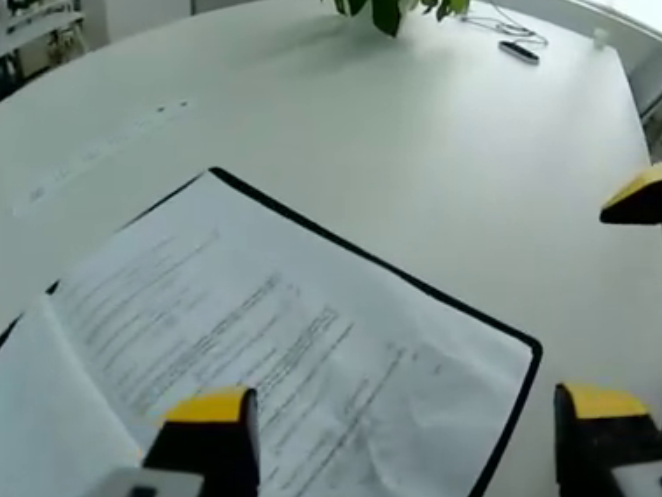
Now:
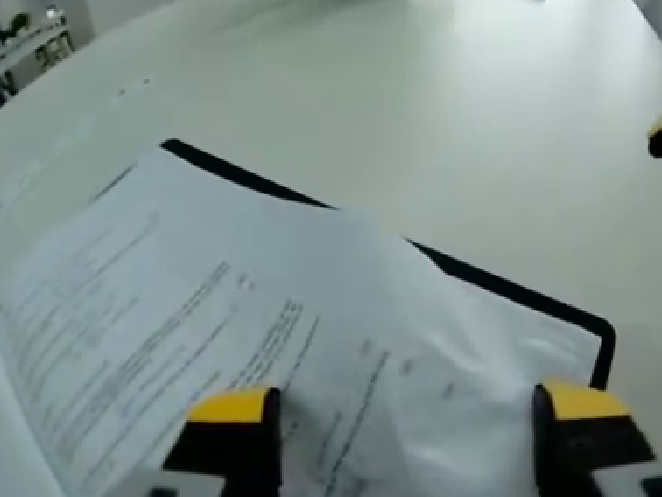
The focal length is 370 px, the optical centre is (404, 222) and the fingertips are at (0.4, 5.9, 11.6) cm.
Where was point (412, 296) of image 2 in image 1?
[415, 313]
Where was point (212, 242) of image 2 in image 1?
[264, 258]
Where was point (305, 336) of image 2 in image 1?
[342, 331]
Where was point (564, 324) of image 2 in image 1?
[512, 340]
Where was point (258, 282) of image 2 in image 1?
[303, 290]
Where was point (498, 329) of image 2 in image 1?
[469, 339]
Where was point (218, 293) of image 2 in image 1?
[271, 295]
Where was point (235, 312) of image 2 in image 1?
[285, 310]
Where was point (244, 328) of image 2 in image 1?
[292, 321]
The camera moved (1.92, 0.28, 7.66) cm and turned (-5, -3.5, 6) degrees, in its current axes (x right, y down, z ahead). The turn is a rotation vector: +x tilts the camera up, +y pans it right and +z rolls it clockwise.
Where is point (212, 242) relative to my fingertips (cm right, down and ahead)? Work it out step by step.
In image 1: (264, 258)
Lens distortion: too large to triangulate
Depth by eye ≈ 16.6 cm
Right of the camera ≈ -9.5 cm
Down from the camera ≈ 1.0 cm
From the fingertips = (right, down, depth) − fingertips = (-9.5, 1.0, 16.6) − (0.4, 5.9, 11.6) = (-9.9, -4.9, 5.0) cm
Is that point where the fingertips would close? no
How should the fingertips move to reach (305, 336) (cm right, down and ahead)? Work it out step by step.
In image 1: (342, 331)
Lens distortion: small
Without the rotation = (342, 331) rotated by (5, 3.5, -6) degrees = (376, 301)
Parallax in x = 376 − 305 = 71 px
Pixels from centre = 376 − 404 = -28 px
Depth = (focal length × move right − pixels from centre × move ahead) / parallax = (370 × 1.92 − (-28) × 7.66) / 71 = (710.4 − (-214.48)) / 71 = 924.88 / 71 = 13.0 cm
Right of the camera ≈ -3.7 cm
Down from the camera ≈ 4.3 cm
From the fingertips = (right, down, depth) − fingertips = (-3.7, 4.3, 13.0) − (0.4, 5.9, 11.6) = (-4.1, -1.6, 1.4) cm
Is that point where the fingertips would close? maybe
